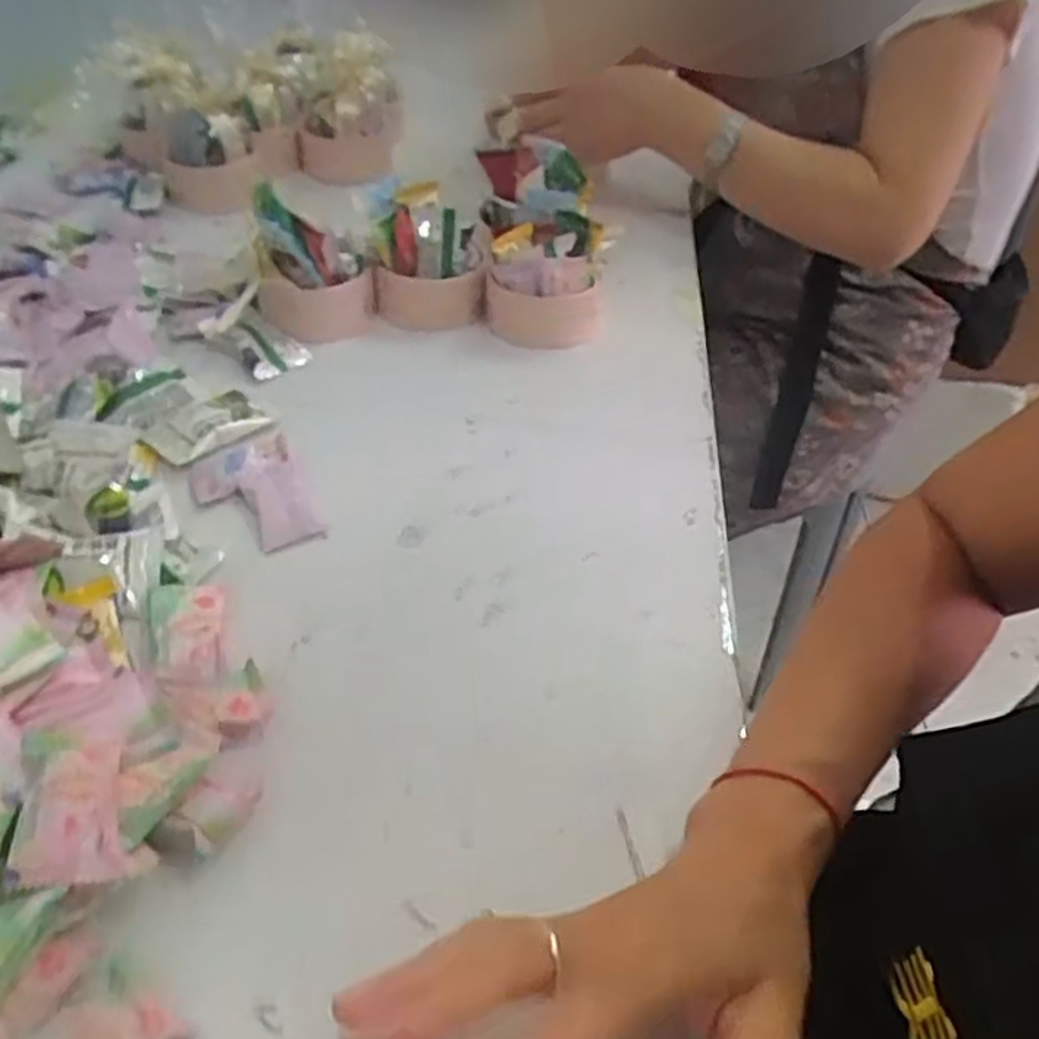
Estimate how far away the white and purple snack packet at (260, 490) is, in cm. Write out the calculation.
Edge pixels: (231, 443), (278, 551)
Physical size ≈ 6.7 cm
Apparent size = sqrt((278 - 231)^2 + (551 - 443)^2) = 118 px
Focal length ≈ 850 px
Distance = focal length * physical size / apparent size = 850 * 6.7 / 118 = 48.3 cm
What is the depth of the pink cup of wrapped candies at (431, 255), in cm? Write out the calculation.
Edge pixels: (429, 180), (429, 331)
Physical size ≈ 10.9 cm
Apparent size = 331 - 180 = 151 px
Distance = focal length * physical size / apparent size = 850 * 10.9 / 151 = 61.4 cm
